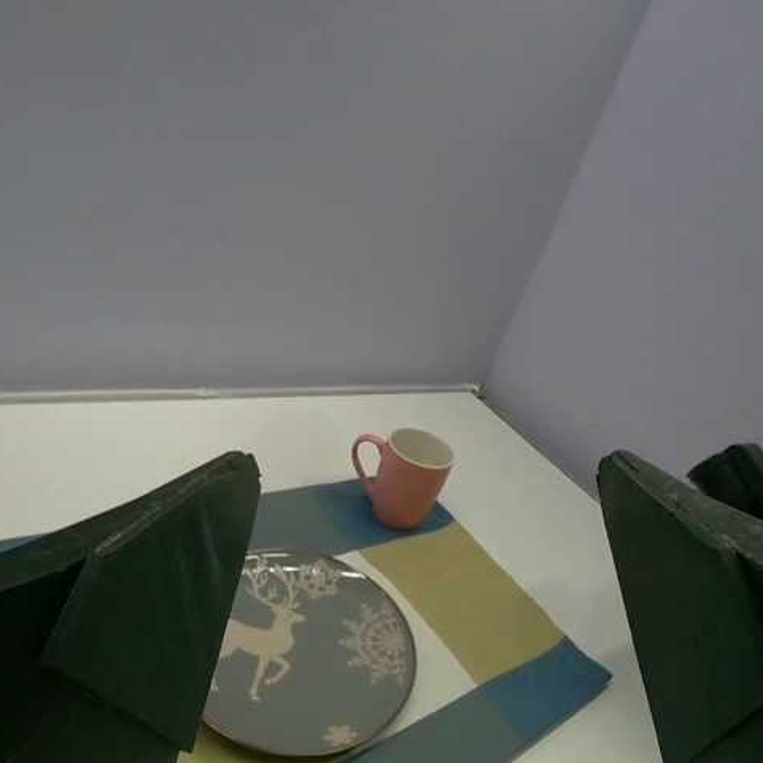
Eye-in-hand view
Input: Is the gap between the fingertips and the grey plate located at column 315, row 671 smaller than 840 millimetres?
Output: Yes.
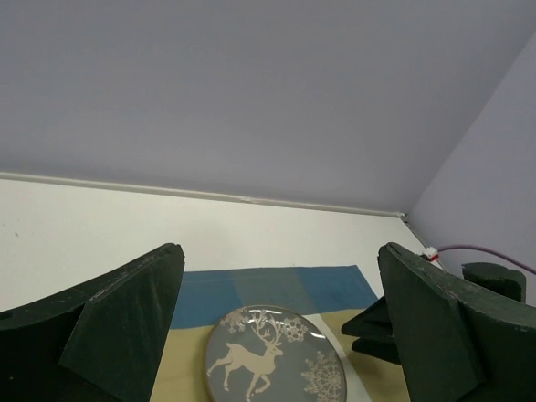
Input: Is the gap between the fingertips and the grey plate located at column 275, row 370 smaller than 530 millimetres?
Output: Yes.
